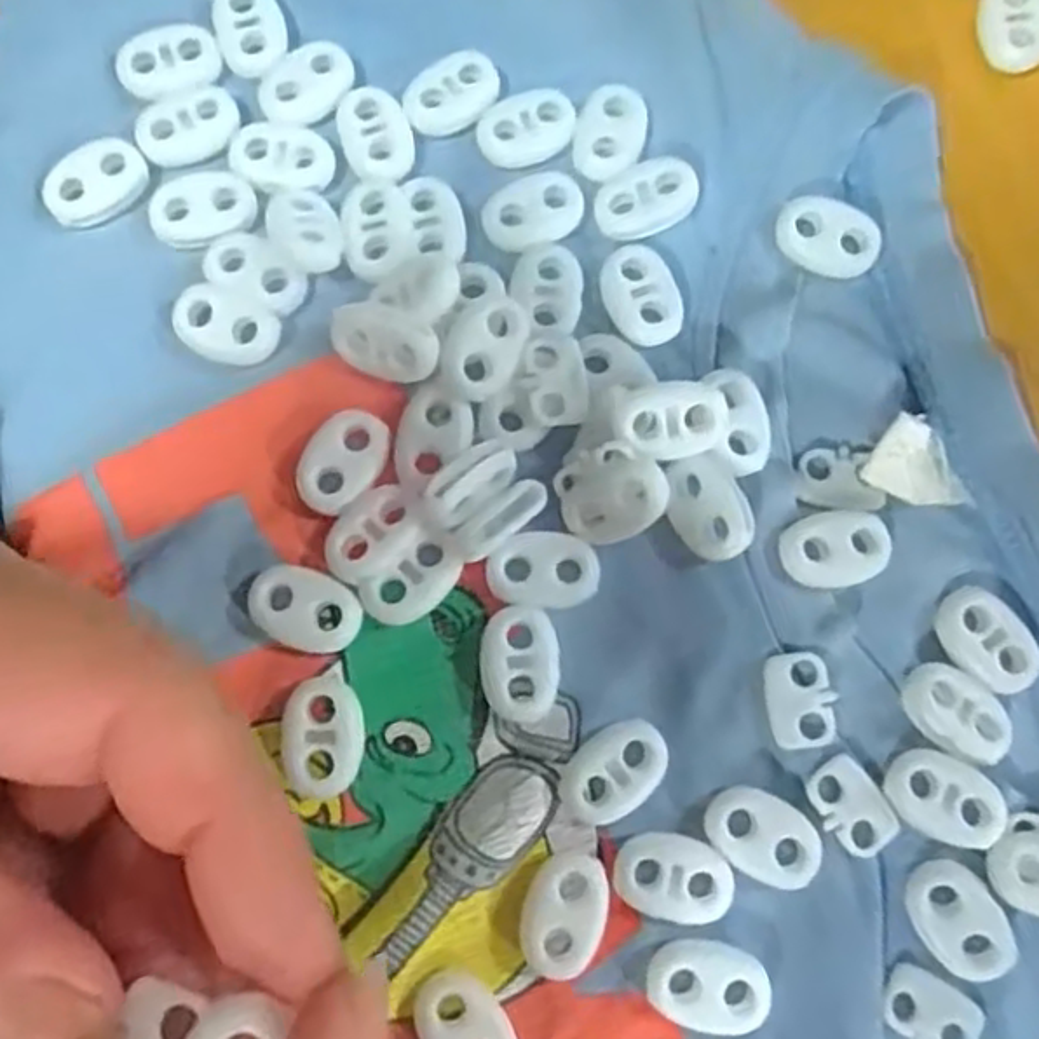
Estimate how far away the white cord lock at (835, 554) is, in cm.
20.2
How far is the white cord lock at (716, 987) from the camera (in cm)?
18.4
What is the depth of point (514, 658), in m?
0.194
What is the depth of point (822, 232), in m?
0.210
